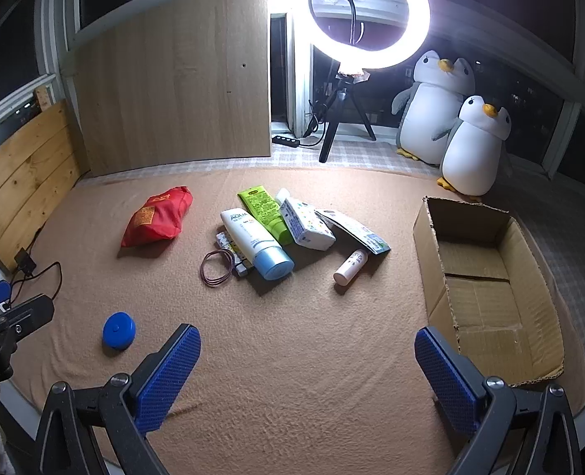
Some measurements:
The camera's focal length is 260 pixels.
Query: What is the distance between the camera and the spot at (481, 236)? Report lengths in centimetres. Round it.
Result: 33 centimetres
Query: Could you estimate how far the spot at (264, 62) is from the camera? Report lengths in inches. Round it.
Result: 16 inches
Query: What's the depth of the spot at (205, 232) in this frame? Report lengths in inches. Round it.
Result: 15 inches
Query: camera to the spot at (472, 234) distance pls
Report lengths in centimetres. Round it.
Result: 33 centimetres
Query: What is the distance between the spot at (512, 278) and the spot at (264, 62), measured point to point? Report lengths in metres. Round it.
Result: 0.57 metres
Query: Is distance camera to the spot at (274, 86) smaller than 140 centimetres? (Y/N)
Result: Y
